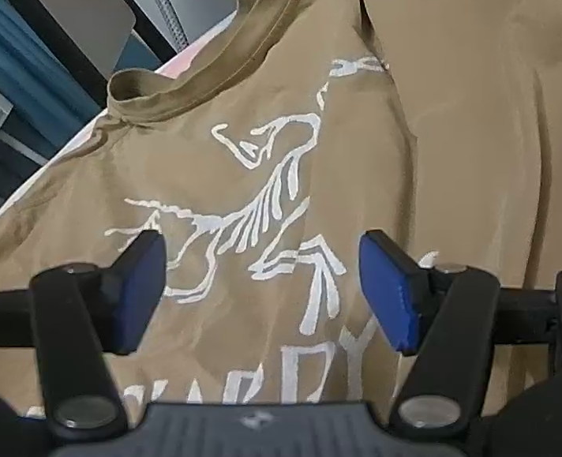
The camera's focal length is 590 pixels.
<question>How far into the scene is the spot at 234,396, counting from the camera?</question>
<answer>24.0 centimetres</answer>
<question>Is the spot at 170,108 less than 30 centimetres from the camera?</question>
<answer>No</answer>
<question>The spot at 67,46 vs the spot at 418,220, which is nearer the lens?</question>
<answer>The spot at 418,220</answer>
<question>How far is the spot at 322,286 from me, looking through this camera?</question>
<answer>24.6 centimetres</answer>
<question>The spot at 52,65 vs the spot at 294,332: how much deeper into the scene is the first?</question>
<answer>146.1 centimetres</answer>
